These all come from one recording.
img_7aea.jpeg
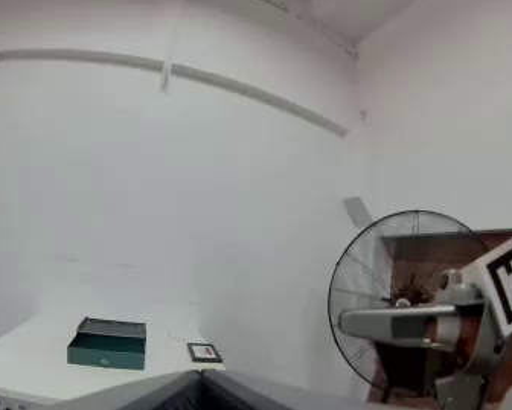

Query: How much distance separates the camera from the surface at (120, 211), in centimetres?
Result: 91.4 centimetres.
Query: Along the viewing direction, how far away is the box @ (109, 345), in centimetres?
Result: 54.1 centimetres.
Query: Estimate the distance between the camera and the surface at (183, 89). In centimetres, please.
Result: 119.4 centimetres.
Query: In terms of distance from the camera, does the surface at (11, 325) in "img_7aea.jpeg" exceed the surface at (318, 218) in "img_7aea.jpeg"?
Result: No.
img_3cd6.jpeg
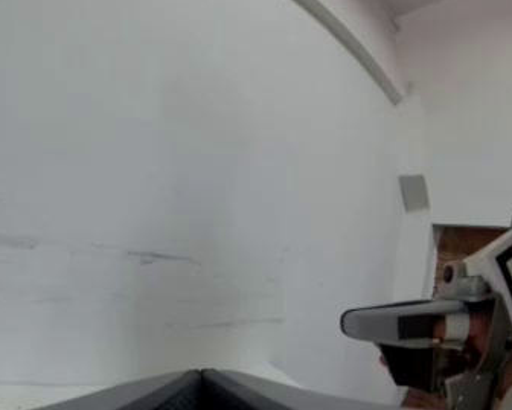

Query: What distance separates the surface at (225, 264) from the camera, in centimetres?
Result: 51.2 centimetres.
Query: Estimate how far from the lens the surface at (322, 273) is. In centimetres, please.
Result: 75.6 centimetres.
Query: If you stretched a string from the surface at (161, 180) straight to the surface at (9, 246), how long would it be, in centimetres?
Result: 30.4 centimetres.
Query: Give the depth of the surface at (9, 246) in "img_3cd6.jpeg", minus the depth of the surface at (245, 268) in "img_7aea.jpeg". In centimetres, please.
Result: -91.0 centimetres.
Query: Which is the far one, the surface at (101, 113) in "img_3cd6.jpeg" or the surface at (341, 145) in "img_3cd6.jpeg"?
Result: The surface at (341, 145) in "img_3cd6.jpeg".
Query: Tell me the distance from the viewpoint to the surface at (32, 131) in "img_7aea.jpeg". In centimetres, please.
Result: 78.8 centimetres.
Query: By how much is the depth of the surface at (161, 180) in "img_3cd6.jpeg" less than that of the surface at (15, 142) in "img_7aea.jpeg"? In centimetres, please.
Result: 30.6 centimetres.
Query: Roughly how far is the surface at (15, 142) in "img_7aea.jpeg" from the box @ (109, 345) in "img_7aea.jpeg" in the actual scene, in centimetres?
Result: 105.6 centimetres.
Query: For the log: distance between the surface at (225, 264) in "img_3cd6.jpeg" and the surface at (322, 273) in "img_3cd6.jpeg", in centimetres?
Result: 38.9 centimetres.
